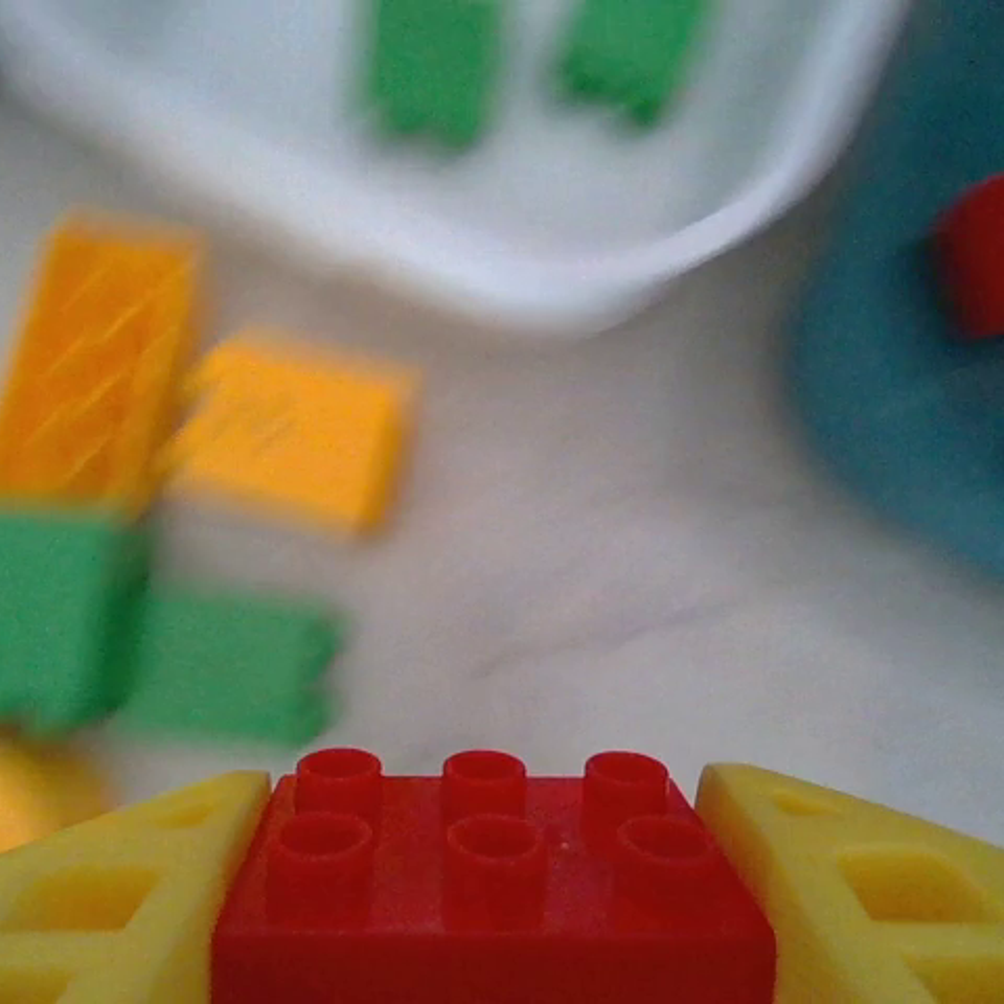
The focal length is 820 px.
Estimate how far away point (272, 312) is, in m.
0.198
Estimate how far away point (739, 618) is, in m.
0.189
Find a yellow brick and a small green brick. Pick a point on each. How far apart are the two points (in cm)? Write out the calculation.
Yellow brick: at (298, 427), depth ≈ 16.1 cm
Small green brick: at (32, 632), depth ≈ 15.4 cm
Offset across the image ≈ 6.3 cm
Depth offset = 16.1 - 15.4 = 0.7 cm
Total distance = √(offset across the image² + depth offset²) = √(6.3² + 0.7²) = 6.3 cm
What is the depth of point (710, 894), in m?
0.067
